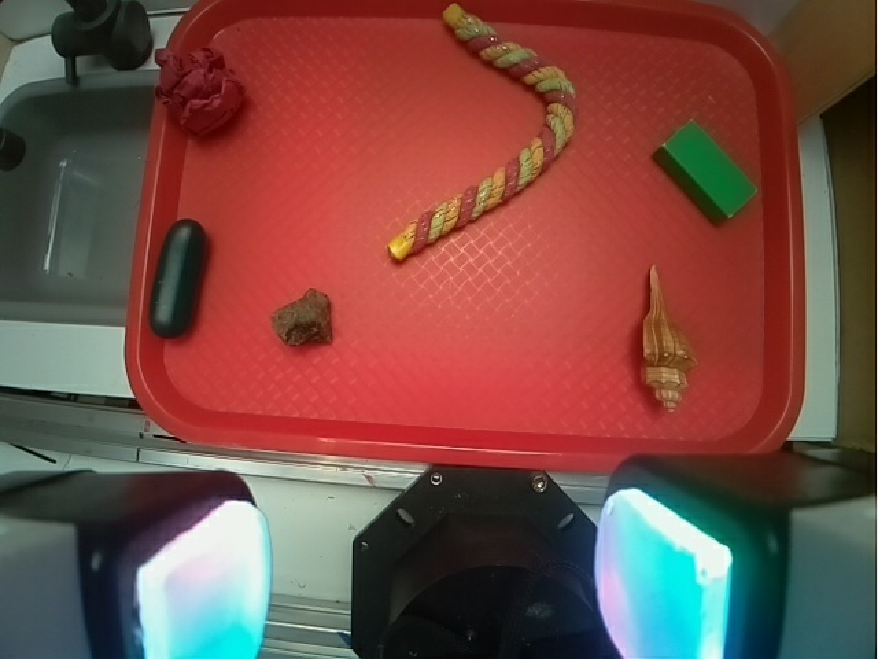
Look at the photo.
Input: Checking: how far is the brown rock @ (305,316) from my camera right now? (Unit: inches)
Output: About 9.9in
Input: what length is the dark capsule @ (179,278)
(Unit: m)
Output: About 0.071m
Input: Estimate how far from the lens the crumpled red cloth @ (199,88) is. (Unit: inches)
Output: About 10.2in
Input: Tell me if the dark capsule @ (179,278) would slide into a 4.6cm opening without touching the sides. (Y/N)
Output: Y
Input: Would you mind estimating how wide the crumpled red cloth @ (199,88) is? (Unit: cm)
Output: About 5.1cm
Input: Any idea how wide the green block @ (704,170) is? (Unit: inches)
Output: About 1.4in
